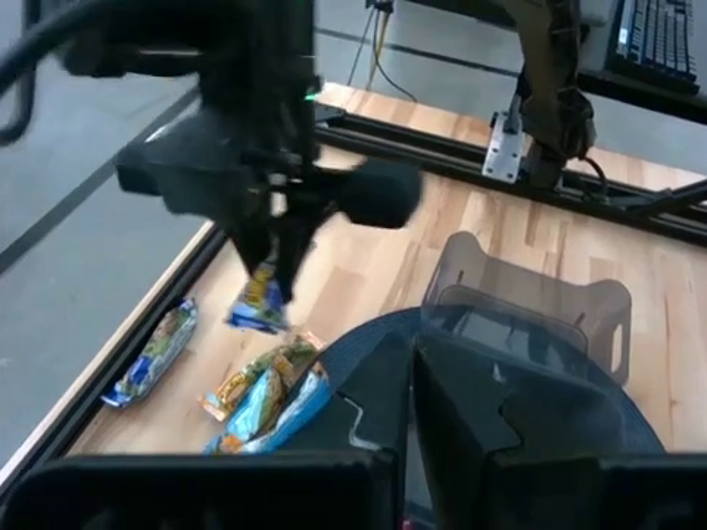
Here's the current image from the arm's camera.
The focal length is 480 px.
Need depth of the spot at pixel (120, 223) from the camera.
1. 907 mm
2. 238 mm
3. 464 mm
4. 1770 mm
Answer: 4.
What's the as-the-crow-flies distance from the spot at pixel (64, 78) to the spot at pixel (246, 292)?
1. 1496 mm
2. 851 mm
3. 2630 mm
Answer: 3.
What's the depth of the spot at pixel (246, 292) in this frame?
1. 304 mm
2. 63 mm
3. 180 mm
4. 106 mm
Answer: 1.
The spot at pixel (498, 181): more than 360 mm from the lens or not?
1. Yes
2. No
Answer: 1.
does the spot at pixel (582, 155) sit closer to the lens than the spot at pixel (304, 365) does
1. Yes
2. No
Answer: 2.
